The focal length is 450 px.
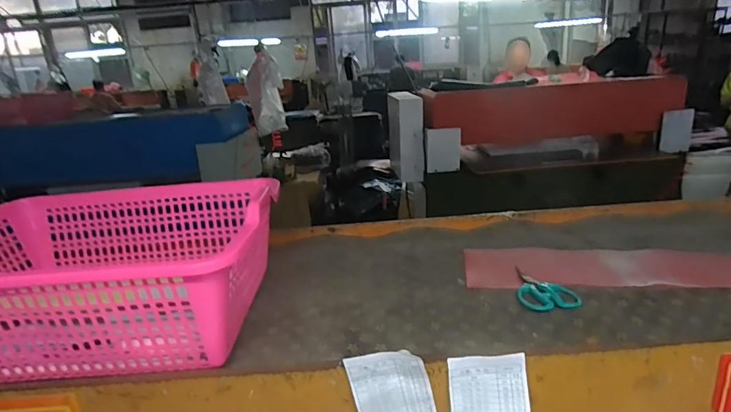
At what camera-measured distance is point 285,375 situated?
1.828 feet

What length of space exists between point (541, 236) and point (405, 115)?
1874mm

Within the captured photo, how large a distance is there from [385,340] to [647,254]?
21.72 inches

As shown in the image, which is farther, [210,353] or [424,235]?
[424,235]

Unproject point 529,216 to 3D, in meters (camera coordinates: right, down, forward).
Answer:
(0.364, 0.024, 1.004)

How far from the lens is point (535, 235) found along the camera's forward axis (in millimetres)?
952

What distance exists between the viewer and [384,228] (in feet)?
3.335

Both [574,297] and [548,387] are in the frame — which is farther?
[574,297]

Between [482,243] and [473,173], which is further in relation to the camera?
[473,173]

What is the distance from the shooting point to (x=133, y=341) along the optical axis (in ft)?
1.864

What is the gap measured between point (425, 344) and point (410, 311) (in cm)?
8.5

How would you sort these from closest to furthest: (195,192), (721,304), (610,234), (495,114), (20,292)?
1. (20,292)
2. (721,304)
3. (195,192)
4. (610,234)
5. (495,114)

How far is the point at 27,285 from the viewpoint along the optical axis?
51.5cm

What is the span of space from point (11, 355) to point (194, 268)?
290mm

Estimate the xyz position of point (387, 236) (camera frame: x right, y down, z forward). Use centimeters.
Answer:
(4.8, 6.7, 99.5)

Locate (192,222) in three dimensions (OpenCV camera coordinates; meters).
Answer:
(-0.326, 0.030, 0.854)

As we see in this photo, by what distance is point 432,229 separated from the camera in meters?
1.001

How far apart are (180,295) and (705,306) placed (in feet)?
2.347

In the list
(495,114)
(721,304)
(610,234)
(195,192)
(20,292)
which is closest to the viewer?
(20,292)

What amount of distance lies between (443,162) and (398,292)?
2103 millimetres

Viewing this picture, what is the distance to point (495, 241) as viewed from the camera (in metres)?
0.943

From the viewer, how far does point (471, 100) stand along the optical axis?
2.722 metres

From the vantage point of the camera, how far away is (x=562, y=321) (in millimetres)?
644
